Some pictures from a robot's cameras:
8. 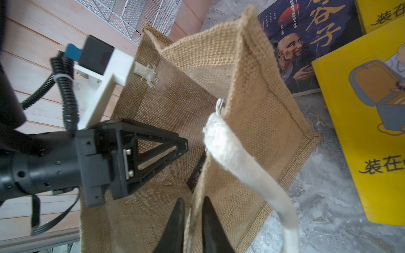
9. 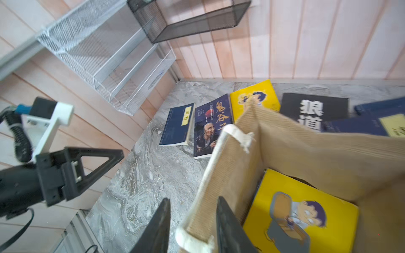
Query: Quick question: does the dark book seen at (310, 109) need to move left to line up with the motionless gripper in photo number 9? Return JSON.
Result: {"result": true}
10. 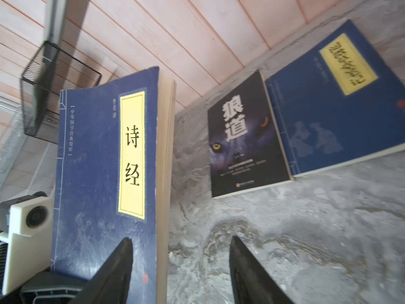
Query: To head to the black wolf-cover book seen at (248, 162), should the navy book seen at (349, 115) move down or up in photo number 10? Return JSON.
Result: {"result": "down"}
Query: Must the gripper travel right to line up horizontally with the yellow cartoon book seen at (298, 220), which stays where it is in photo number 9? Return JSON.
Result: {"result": true}
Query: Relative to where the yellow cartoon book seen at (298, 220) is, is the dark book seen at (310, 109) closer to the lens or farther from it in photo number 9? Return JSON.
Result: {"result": "farther"}
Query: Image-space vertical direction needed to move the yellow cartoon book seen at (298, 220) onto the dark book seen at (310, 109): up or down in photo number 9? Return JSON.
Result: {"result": "up"}
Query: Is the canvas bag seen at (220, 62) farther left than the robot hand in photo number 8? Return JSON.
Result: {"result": false}
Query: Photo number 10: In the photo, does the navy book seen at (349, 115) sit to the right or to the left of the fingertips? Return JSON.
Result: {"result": "right"}
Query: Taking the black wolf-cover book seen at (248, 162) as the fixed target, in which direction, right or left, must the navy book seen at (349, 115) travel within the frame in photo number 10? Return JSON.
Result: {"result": "left"}
